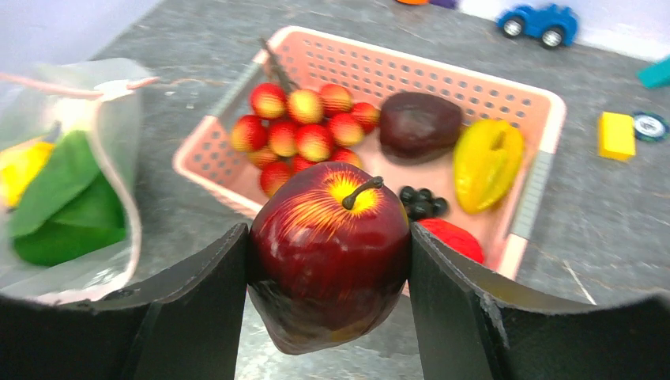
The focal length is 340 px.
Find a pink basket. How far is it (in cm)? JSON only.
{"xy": [321, 58], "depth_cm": 39.5}
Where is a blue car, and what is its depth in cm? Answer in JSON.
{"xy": [550, 24], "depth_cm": 41.7}
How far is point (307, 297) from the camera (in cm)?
11.7
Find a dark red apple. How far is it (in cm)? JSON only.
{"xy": [329, 256], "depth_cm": 11.6}
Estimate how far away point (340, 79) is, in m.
0.407
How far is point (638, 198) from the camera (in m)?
0.327
